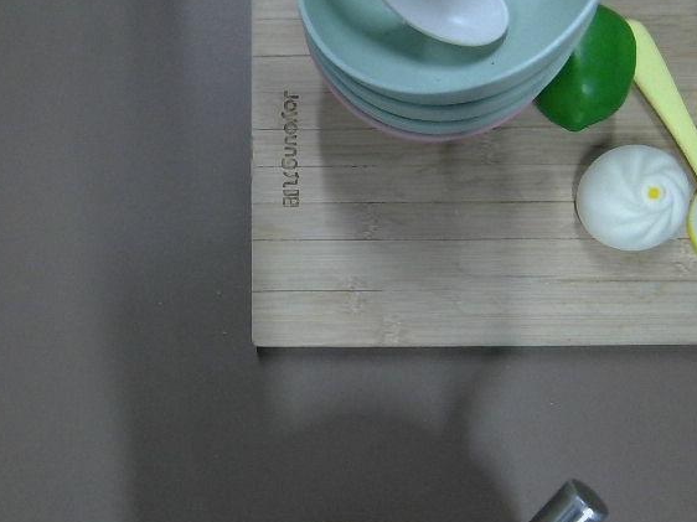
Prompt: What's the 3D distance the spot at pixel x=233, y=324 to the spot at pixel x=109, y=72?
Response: 7.0 inches

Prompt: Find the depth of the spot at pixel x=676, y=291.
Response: 13.6 inches

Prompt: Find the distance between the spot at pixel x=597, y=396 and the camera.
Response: 14.0 inches

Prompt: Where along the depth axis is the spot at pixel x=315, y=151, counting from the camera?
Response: 13.8 inches

